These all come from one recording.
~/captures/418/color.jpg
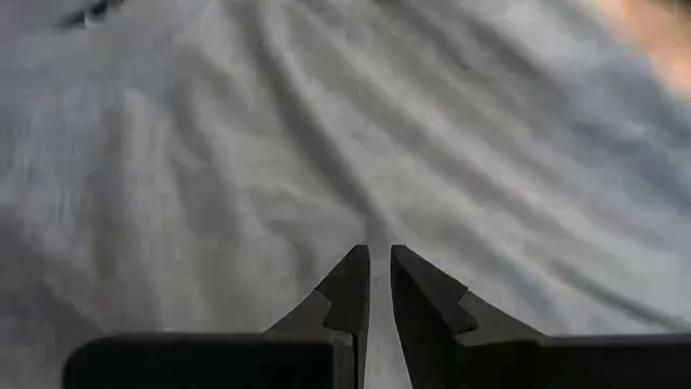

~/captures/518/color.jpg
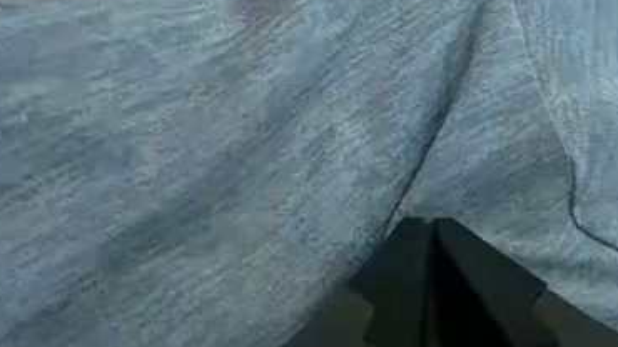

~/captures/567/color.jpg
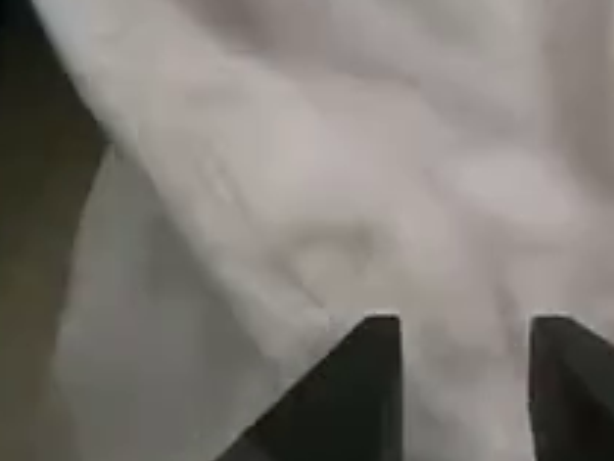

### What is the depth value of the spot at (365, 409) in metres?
About 0.081 meters.

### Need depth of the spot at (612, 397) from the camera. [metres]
Roughly 0.080 meters.

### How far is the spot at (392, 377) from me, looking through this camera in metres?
About 0.087 meters from the camera.

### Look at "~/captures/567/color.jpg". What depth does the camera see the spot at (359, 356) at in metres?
Somewhere near 0.092 meters.

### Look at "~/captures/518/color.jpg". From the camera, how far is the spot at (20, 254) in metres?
Estimated at 0.099 meters.

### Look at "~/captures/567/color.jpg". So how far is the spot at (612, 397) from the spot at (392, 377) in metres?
That's roughly 0.020 meters.

